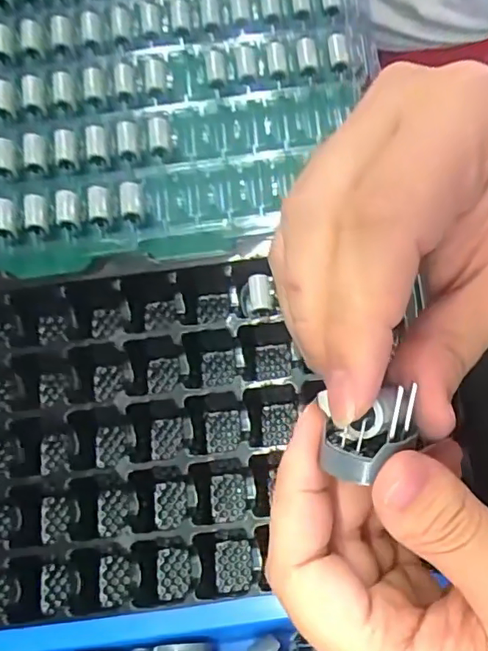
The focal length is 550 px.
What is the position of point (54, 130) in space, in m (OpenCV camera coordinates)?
(-0.108, -0.109, 0.422)

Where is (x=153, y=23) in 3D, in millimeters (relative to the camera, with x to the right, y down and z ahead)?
(-47, -181, 439)

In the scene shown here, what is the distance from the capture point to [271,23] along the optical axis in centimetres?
41.5

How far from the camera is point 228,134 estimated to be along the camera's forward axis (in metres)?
0.39

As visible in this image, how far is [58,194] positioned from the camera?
1.321 feet

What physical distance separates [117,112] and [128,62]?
0.04m

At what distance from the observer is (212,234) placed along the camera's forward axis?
14.45 inches

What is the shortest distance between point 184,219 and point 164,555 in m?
0.20

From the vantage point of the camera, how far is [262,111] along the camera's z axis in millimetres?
393

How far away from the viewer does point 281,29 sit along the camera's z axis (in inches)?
16.33

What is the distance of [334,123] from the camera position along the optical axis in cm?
38.8

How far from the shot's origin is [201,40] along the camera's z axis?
0.43 m

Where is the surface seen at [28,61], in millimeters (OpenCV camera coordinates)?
(-127, -155, 449)

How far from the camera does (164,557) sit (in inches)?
11.94

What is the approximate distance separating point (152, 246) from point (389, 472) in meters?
0.26
